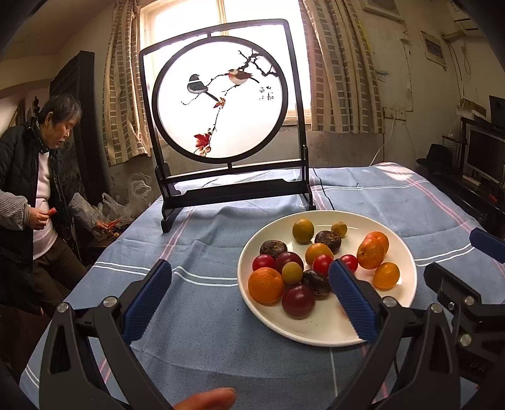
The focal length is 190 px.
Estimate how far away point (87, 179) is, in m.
1.046
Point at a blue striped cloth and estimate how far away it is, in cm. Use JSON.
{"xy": [202, 341], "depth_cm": 18.3}
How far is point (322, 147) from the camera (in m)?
1.053
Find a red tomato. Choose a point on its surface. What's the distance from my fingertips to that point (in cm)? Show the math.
Where the fingertips would meet: at (249, 257), depth ≈ 13.1 cm
Red tomato: at (264, 261), depth ≈ 25.2 cm
Forward = object depth - fingertip depth = 25.2 - 13.1 = 12.1 cm
Right of the fingertips ≈ 1.9 cm
Down from the fingertips ≈ 3.7 cm
Distance = √(forward² + right² + down²) = √(12.1² + 1.9² + 3.7²) = 12.8 cm
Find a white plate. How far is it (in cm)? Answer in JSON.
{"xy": [327, 326], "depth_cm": 17.5}
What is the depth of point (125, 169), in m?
1.227
